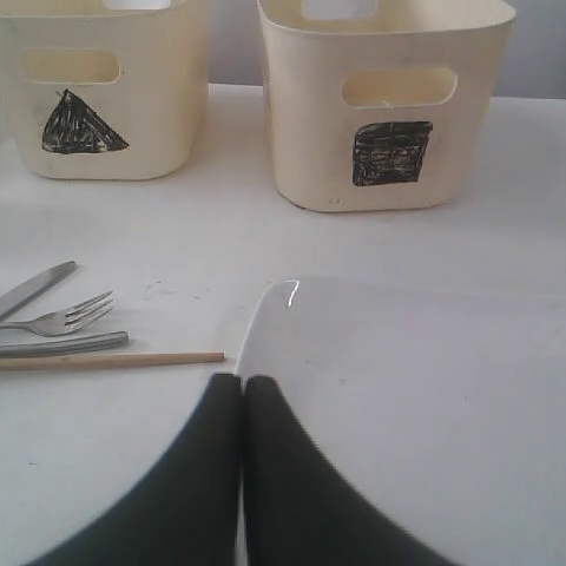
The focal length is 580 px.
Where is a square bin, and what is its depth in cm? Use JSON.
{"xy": [386, 106], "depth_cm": 41.4}
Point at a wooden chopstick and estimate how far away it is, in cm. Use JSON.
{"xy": [45, 362], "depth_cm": 36.1}
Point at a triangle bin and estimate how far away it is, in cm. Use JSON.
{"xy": [92, 71], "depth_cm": 54.4}
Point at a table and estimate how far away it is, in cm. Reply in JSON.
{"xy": [163, 236], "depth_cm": 47.9}
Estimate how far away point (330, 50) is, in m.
0.383
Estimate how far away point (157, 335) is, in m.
0.381
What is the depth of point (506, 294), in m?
0.396
